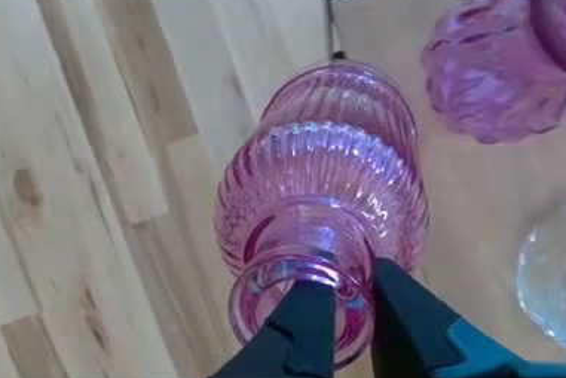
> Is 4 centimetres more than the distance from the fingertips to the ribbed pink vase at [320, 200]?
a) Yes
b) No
a
